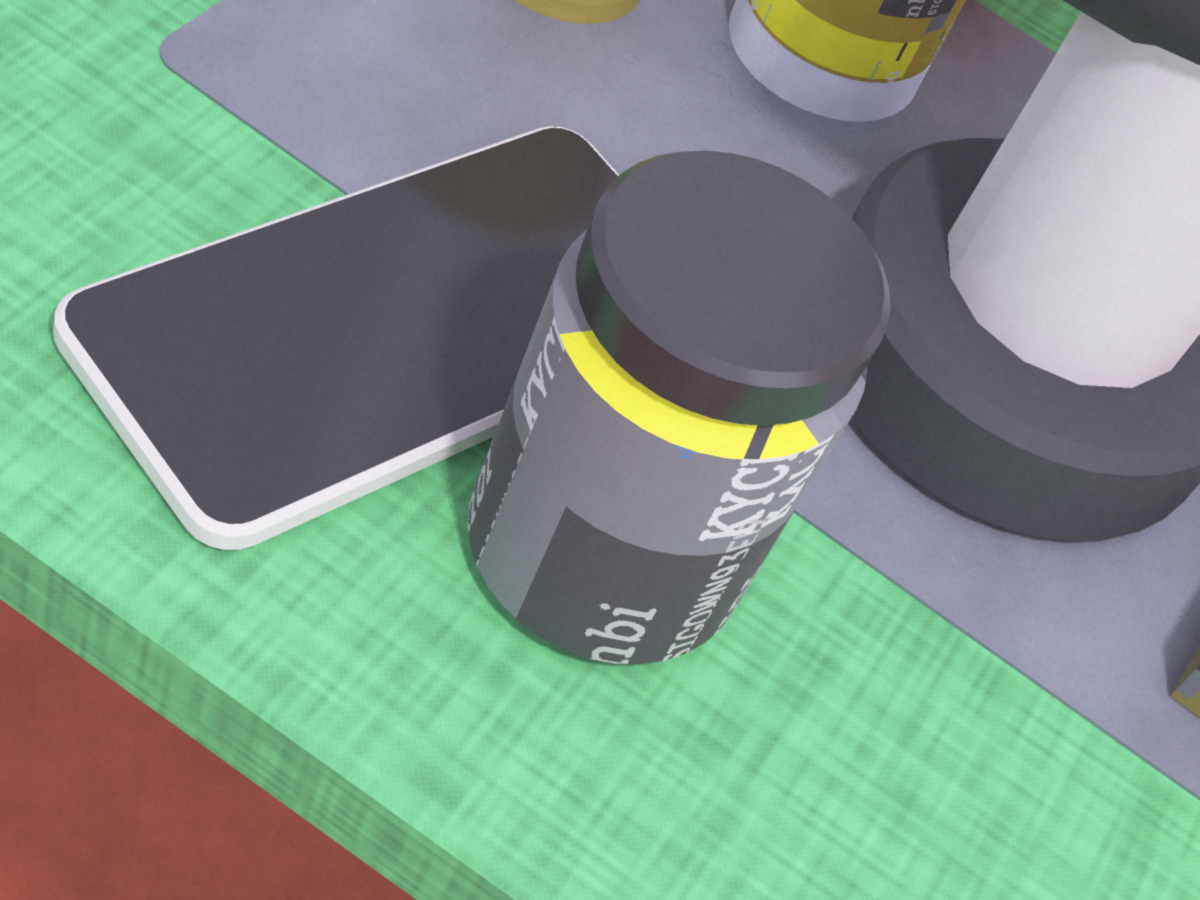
Q: Camera-to-phone at (334, 336) range? A rough figure will do. Answer in a sentence.
A: The depth is 441 mm.
Q: Tell me the distance from the viewpoint to the jar at (674, 404). A rough figure will do. Answer in a sentence.
A: It's 354 mm away.
Q: Distance from camera to pixel (906, 689) minus distance to pixel (645, 284): what is it? A rough figure will do. Tell me briefly.
A: Something like 88 mm.
Q: Give the depth of pixel (633, 1) relative to the camera. A rough figure will do. Tell me briefly.
A: 548 mm, roughly.
Q: Pick the farther one: pixel (87, 327) or pixel (760, 335). Answer in a sentence.
A: Pixel (87, 327), it's more distant.
Q: In this picture, how far from the camera is pixel (631, 550)? A rough figure will do. Answer in a sentence.
A: I'd say 381 mm.
Q: In this picture, how far from the camera is pixel (1086, 3)? A rough figure will do. Tell me briefly.
A: Close to 398 mm.
Q: What is the distance between the jar at (674, 404) and the phone at (334, 336), measured point to point? A rough figure will do. Answer in a sentence.
A: I'd say 115 mm.
